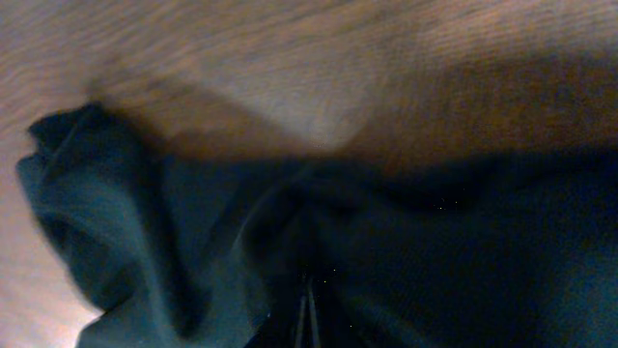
How far apart sideways are the gripper tips and the garment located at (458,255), and in what direction? I need it in mm. Just the number. Count right as positive.
Answer: 43
The garment: how far above or below the gripper axis, as the wrist camera sees it? I need it in mm. Just the number. Count down as positive.
Answer: -13
